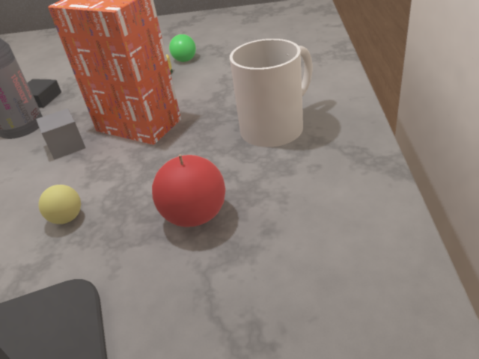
nearest to cam (the ball at (59,204)|the cube at (60,133))	ball
farther one between the point at (156,183) and the box at (119,66)	box at (119,66)
camera-to-point at (82,86) distance (cm)	54.3
the point at (440,117) z-depth (cm)	80.3
deeper of the point at (231,181) and the point at (346,106)	point at (346,106)
camera depth of the point at (14,70) (cm)	56.5
the cube at (60,133) / the box at (119,66) distance (cm)	11.7
